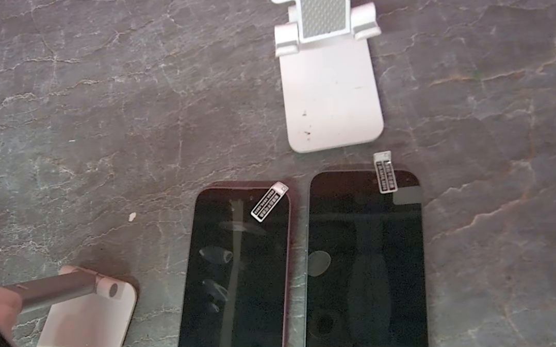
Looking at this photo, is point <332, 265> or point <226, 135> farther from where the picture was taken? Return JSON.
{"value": "point <226, 135>"}
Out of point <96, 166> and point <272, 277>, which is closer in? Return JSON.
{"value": "point <272, 277>"}
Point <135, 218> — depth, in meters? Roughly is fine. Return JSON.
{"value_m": 0.26}
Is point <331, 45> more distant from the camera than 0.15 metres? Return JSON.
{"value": true}
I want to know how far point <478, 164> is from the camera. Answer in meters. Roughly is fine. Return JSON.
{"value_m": 0.25}
